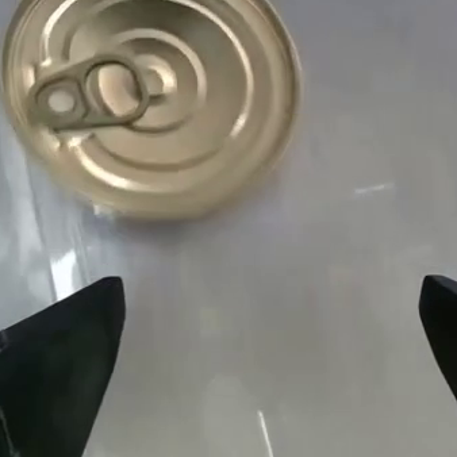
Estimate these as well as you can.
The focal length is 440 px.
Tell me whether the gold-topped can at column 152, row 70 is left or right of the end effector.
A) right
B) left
B
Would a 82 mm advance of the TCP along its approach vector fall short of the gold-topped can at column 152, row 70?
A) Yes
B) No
B
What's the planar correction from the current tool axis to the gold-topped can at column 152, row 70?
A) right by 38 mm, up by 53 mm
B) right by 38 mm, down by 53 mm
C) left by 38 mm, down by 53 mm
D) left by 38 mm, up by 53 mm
D
